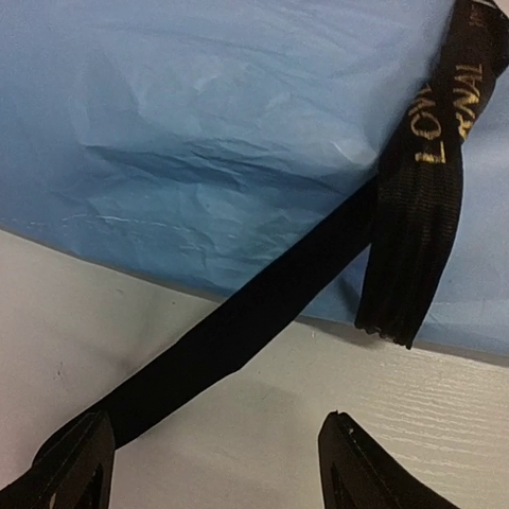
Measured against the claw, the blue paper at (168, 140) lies left.
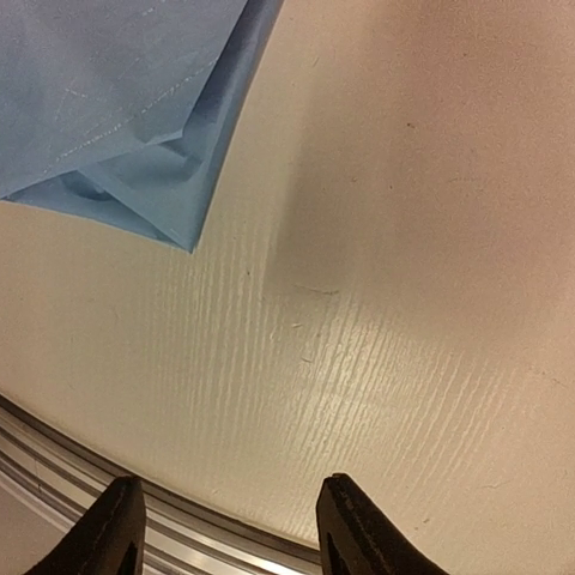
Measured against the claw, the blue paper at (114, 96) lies left.
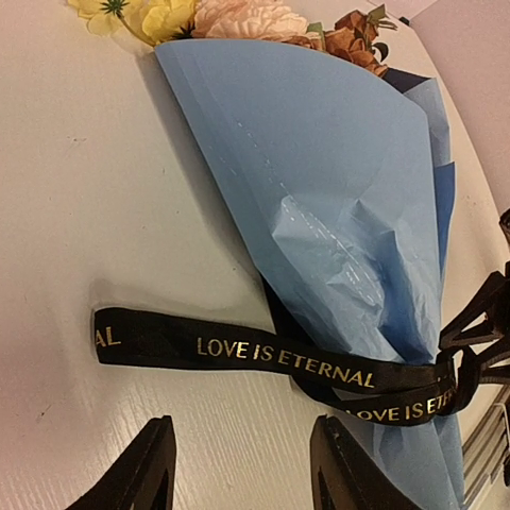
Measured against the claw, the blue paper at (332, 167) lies right.
